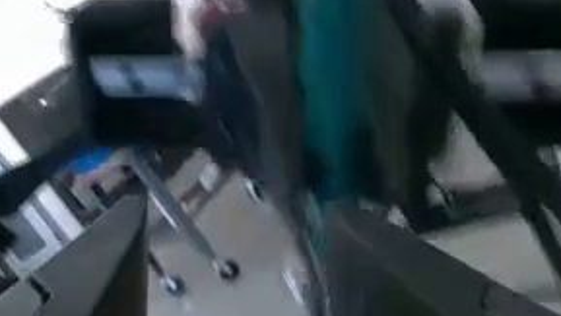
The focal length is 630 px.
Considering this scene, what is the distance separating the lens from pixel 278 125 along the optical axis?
17.9cm

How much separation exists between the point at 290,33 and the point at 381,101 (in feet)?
0.134

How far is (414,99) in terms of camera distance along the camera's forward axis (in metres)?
0.198

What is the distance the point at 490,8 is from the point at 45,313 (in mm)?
196

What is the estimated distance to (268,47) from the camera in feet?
0.655

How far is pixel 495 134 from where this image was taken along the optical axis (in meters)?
0.238

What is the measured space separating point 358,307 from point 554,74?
0.540 ft

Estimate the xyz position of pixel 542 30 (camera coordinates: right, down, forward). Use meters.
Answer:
(0.086, -0.043, 0.222)

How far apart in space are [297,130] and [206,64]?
0.186 ft

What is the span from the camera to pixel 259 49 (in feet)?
0.657

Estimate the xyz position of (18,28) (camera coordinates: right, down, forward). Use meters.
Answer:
(-2.090, -1.036, 4.725)

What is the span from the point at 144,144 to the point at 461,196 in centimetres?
72.3

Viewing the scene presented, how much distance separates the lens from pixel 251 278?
3.677m

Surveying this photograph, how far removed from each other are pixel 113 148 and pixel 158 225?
414.9 cm

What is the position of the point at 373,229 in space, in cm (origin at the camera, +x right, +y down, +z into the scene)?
(1.3, 1.0, 9.4)

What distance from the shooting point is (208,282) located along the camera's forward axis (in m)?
4.034

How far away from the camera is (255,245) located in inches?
160.09

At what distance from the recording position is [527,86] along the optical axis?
0.760 feet
